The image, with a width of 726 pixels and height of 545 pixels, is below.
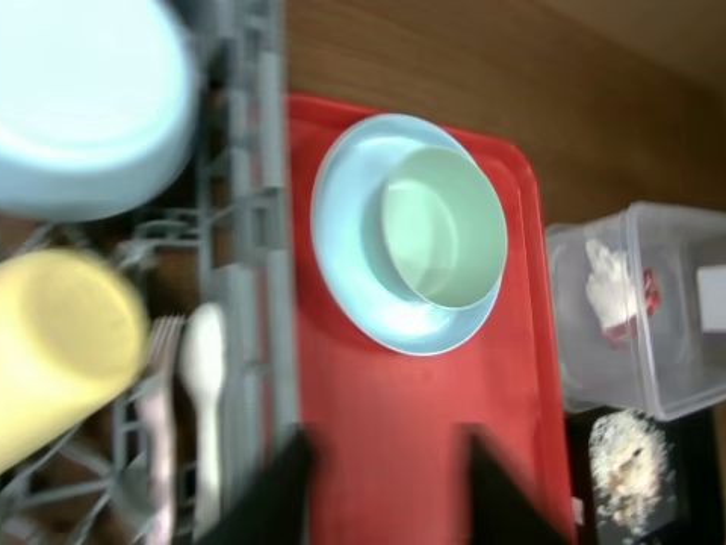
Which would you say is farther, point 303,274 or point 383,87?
point 383,87

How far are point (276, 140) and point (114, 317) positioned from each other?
10.4 cm

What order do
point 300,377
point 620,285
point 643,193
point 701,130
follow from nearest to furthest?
1. point 300,377
2. point 620,285
3. point 643,193
4. point 701,130

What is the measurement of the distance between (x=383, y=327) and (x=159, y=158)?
0.617 feet

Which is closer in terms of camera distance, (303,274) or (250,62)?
(250,62)

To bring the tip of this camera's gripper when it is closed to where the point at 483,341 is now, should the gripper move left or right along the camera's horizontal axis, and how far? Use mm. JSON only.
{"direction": "right", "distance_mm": 100}

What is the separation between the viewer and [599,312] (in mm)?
420

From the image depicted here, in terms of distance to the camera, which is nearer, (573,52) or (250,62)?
(250,62)

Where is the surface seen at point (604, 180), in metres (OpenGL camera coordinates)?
(0.283, 0.107, -0.558)

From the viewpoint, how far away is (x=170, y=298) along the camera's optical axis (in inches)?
11.32

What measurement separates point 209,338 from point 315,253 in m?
0.102

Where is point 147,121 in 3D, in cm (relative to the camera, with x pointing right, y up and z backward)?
(-8.8, 6.2, -20.5)

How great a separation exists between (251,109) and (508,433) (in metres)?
0.338

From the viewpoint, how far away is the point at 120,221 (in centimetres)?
27.2

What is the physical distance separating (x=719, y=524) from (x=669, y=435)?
112 millimetres

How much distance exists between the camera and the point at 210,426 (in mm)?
264

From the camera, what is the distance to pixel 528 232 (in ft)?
1.518

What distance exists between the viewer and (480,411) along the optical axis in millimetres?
406

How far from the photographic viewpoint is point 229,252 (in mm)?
294

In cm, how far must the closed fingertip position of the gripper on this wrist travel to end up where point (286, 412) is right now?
12.6

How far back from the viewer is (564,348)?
456 millimetres

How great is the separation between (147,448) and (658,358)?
0.555 meters

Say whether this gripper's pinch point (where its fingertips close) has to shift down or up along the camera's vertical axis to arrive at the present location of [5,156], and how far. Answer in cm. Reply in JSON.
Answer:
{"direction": "up", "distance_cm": 7.5}

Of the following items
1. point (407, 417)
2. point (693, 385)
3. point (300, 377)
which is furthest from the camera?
point (693, 385)

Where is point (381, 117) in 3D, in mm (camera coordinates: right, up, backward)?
(14, 113, -357)

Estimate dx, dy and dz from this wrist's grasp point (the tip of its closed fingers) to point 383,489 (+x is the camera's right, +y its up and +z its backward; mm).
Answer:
(11, -121, -253)

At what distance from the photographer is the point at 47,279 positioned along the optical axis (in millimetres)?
166
